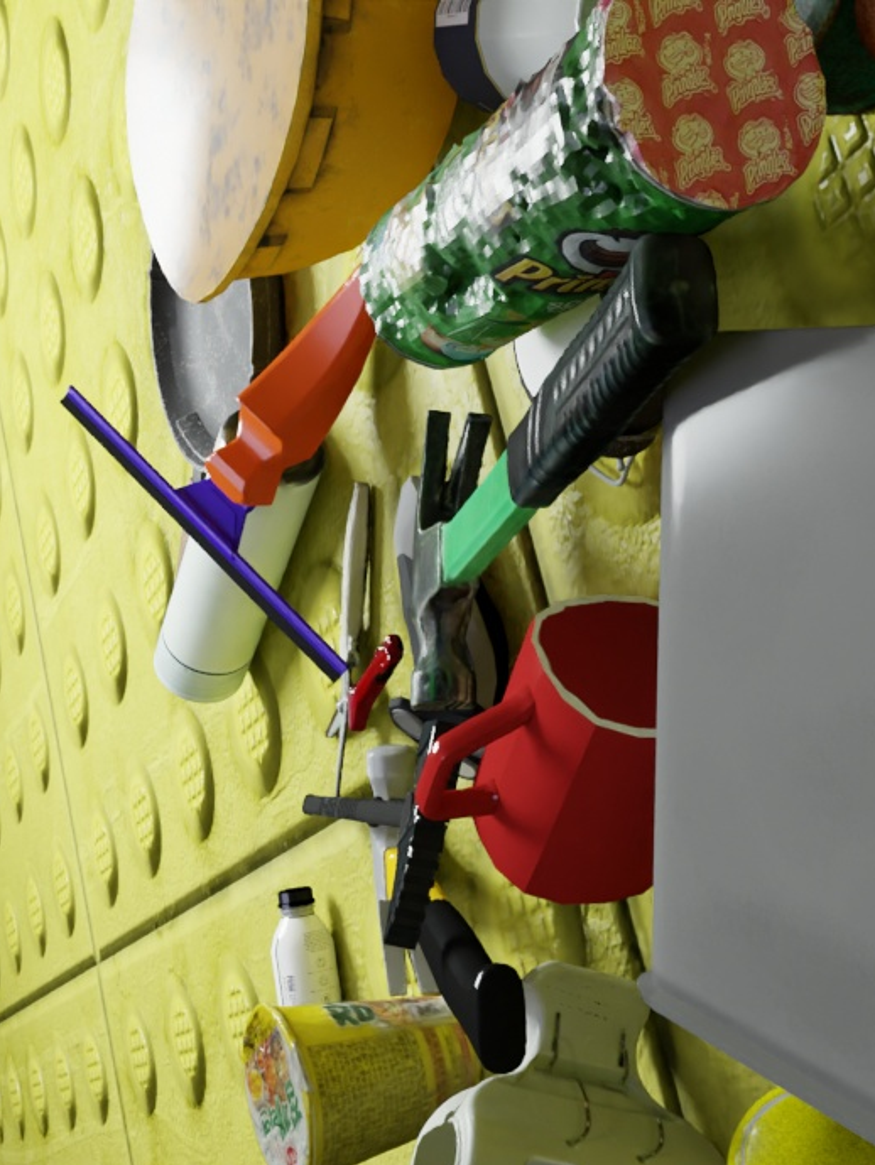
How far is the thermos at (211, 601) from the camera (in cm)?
100.2
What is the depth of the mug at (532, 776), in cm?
60.9
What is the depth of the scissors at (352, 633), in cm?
88.2
